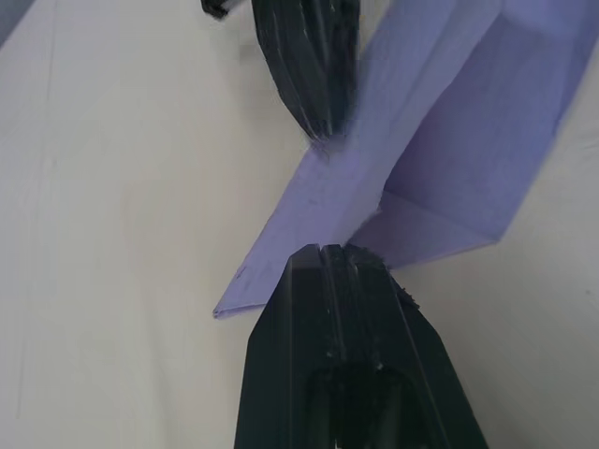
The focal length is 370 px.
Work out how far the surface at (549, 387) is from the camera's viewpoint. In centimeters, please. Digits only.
8.7

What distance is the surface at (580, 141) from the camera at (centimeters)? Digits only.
10.2

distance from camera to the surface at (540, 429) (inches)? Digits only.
3.4

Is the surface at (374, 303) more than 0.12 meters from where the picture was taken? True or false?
false

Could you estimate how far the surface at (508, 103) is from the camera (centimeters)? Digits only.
11.1

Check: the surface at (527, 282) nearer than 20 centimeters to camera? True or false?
true

